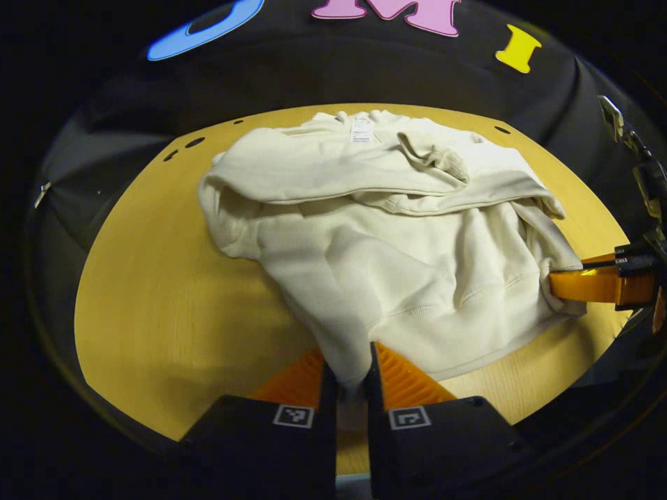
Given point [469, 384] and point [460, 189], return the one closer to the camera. Point [469, 384]
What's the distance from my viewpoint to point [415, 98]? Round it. 45 cm
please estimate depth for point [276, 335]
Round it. 15 cm
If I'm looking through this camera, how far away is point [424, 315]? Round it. 13 cm
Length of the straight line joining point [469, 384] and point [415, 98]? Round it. 69 cm
